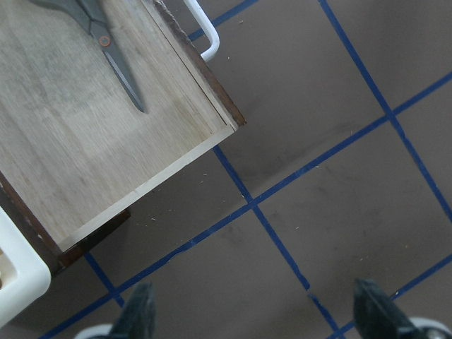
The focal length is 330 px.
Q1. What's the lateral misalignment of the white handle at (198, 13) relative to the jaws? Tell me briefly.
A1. About 42 mm left.

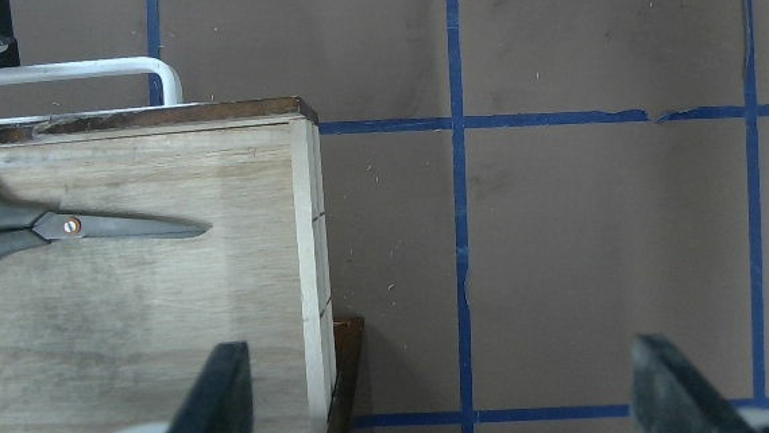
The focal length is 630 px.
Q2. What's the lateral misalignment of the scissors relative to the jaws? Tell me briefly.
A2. About 210 mm left.

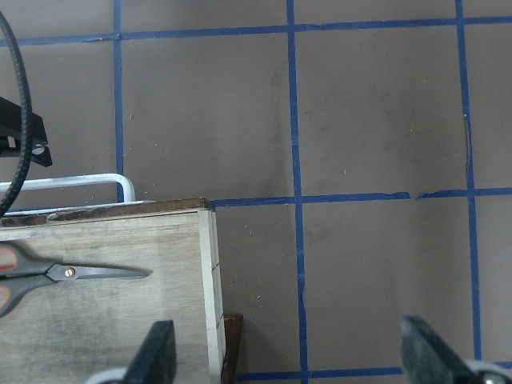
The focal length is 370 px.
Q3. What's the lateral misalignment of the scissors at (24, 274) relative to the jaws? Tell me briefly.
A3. About 225 mm left.

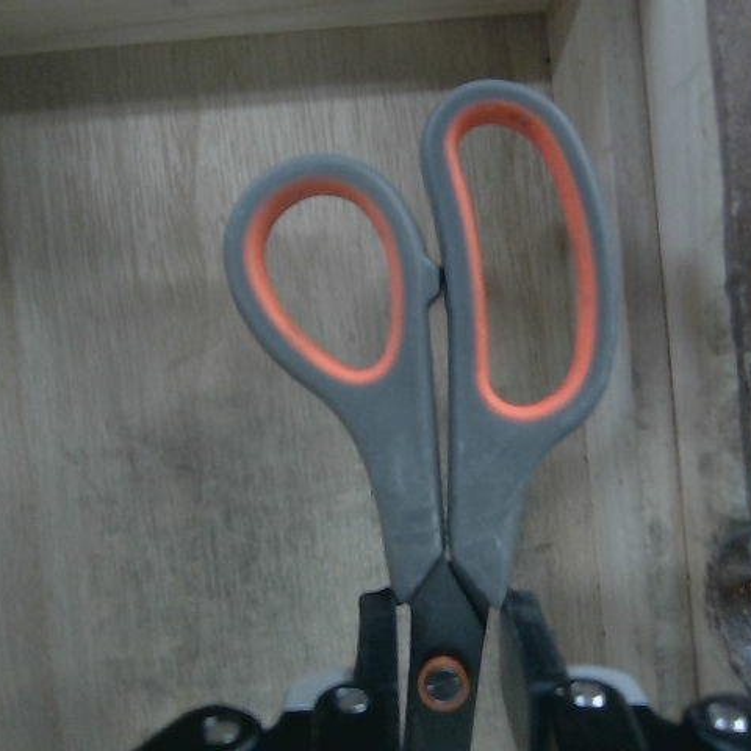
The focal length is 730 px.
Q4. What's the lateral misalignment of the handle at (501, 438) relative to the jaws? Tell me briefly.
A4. About 9 mm right.

